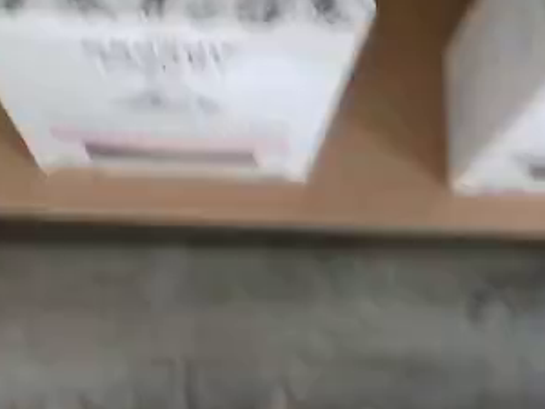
**nearer the camera? the pinkish strip seen at (x=158, y=144) or point (x=28, y=342)
Tell me briefly. If it isn't there, say 'N/A'.**
the pinkish strip seen at (x=158, y=144)

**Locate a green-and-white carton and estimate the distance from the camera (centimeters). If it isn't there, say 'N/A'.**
N/A

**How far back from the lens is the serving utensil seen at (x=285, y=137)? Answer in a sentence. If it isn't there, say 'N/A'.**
N/A

**What's the depth to point (x=188, y=333)? Tell me briefly.**
55.2 cm or so.

**How far away from the viewer does point (x=515, y=8) sit? Tell me briefly.**
Estimated at 39.7 cm.

